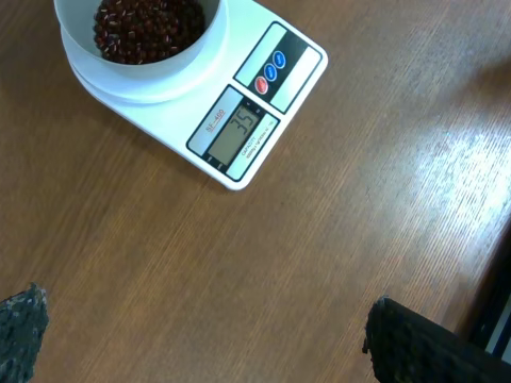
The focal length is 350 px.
> Along the gripper's forward direction, how far do the fingertips have left to the scale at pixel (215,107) (m)?
0.227 meters
> The scale — how much sideways and how much up or down to line up (m)?
right by 0.003 meters, up by 0.007 meters
